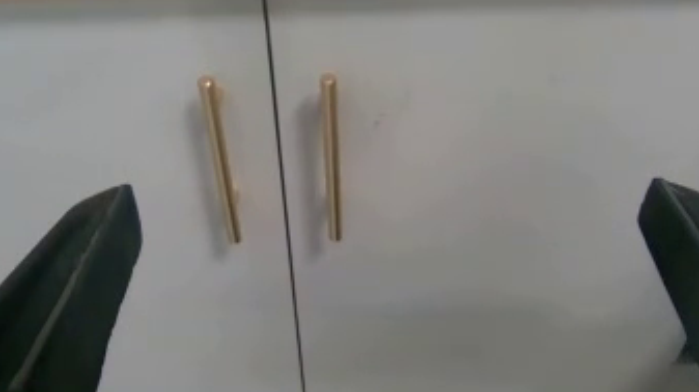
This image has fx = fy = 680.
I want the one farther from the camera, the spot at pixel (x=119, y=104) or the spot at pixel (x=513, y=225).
spot at pixel (x=513, y=225)
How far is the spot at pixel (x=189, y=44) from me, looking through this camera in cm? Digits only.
42.3
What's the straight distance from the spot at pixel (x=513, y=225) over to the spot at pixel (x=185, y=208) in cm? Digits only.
25.4
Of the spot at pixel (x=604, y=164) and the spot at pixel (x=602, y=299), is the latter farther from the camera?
Yes.
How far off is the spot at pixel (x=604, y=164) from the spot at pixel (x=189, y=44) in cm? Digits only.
30.4
